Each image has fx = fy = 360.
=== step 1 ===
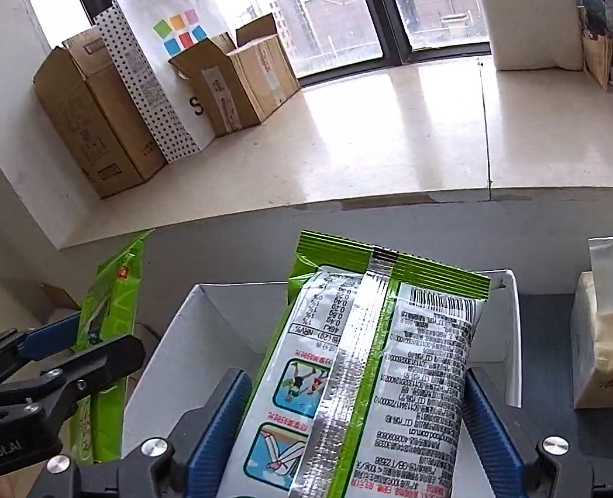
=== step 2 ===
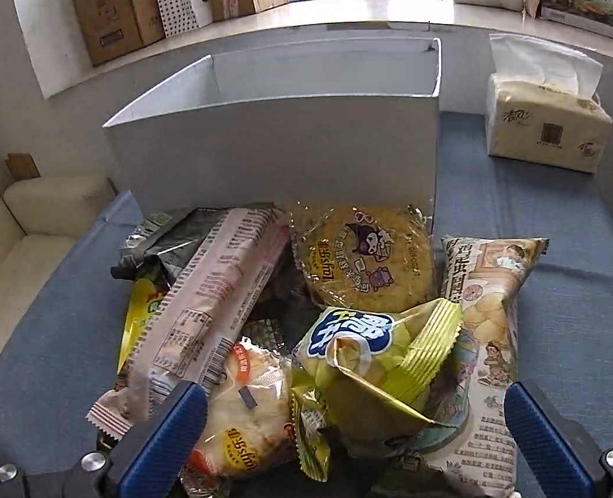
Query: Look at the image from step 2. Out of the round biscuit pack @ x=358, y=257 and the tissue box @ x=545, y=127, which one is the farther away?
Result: Farther: the tissue box
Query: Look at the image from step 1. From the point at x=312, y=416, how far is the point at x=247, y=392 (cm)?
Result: Around 2.5 centimeters.
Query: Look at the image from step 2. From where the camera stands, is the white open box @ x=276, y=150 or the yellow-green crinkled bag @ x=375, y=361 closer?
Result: The yellow-green crinkled bag, I think.
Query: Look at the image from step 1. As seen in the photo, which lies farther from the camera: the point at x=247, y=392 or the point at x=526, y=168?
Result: The point at x=526, y=168, by depth.
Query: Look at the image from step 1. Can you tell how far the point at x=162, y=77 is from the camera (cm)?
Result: Roughly 63.4 centimeters from the viewpoint.
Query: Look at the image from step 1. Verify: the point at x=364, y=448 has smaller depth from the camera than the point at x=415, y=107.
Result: Yes
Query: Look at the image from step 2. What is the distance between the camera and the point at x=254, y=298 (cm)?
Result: It's 20.8 centimeters away.
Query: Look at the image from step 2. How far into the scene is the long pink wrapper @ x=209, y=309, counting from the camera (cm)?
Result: Close to 18.4 centimeters.
